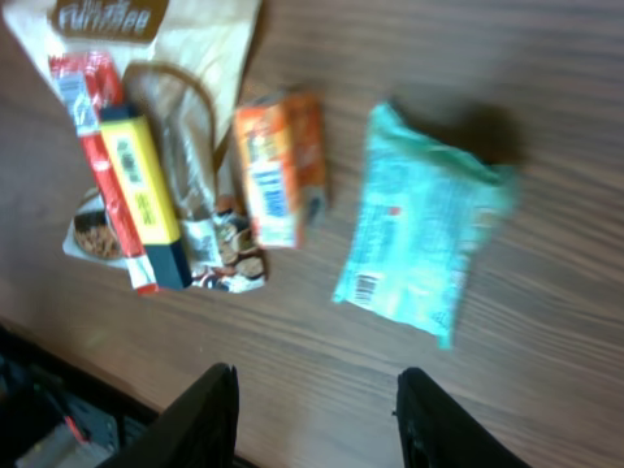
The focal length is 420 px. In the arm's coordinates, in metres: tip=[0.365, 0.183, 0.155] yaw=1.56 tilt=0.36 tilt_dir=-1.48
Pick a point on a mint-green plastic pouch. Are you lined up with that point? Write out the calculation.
Mint-green plastic pouch: at (438, 196)
Going straight down, the gripper lands at: (419, 190)
Error right in the image ≈ 0.009 m
Error up in the image ≈ -0.002 m
Image right, in the arm's axes = (cos(yaw), sin(yaw)) = (cos(1.56), sin(1.56)) = (0.011, 1.000)
Image up, in the arm's axes = (-sin(yaw), cos(yaw)) = (-1.000, 0.011)
Move = error right × image right + error up × image up = 0.009 × (0.011, 1.000) + (-0.002) × (-1.000, 0.011) = (0.002, 0.009) m
Target = tip + move = (0.365, 0.183) + (0.002, 0.009) = (0.367, 0.192) m
Length of the move = √(0.002² + 0.009²) = 0.009 m
Lined up (within 0.02 m)? 0.009 < 0.02, so yes
